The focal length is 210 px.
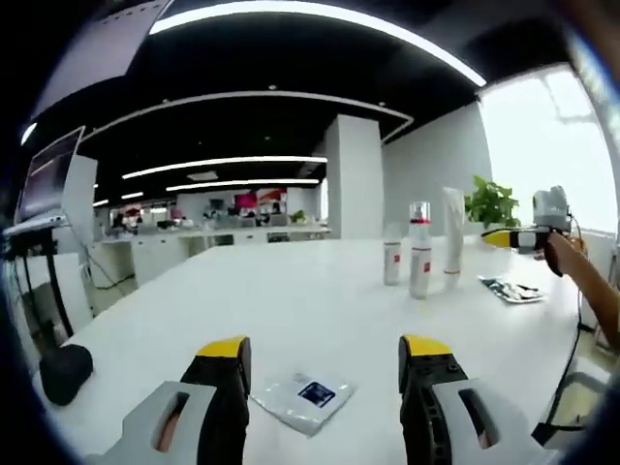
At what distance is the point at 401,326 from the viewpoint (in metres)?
0.225

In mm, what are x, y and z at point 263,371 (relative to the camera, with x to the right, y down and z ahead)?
(-49, 112, 152)

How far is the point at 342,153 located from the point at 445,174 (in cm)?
156.8

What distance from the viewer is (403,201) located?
339.9 cm

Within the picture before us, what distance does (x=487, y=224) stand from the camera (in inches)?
28.80

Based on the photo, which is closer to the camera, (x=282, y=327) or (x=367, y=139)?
(x=282, y=327)

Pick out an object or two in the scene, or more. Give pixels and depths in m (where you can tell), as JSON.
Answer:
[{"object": "white table", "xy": [290, 300], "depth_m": 0.323}, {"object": "white sachet", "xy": [302, 397], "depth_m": 0.121}, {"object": "potted plant", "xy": [491, 203], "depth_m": 0.727}, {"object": "small white bottle", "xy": [392, 261], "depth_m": 0.376}, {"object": "flat printed packet", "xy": [511, 290]}, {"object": "clear-capped bottle", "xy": [419, 254]}]

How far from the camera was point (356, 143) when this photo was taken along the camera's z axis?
290.3cm

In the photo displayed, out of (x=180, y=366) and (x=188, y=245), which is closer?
(x=180, y=366)

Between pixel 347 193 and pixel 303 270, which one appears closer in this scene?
pixel 303 270

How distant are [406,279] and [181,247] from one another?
2.604 metres

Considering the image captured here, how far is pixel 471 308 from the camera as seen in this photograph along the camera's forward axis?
0.240m

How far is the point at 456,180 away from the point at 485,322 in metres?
2.820

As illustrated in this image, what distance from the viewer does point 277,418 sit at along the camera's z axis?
9.8 centimetres

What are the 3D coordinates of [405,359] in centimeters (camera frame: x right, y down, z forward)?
(4.0, 5.4, 7.9)

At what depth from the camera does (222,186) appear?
187.52 inches

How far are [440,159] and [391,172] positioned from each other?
1221mm

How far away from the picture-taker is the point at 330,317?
0.872 feet
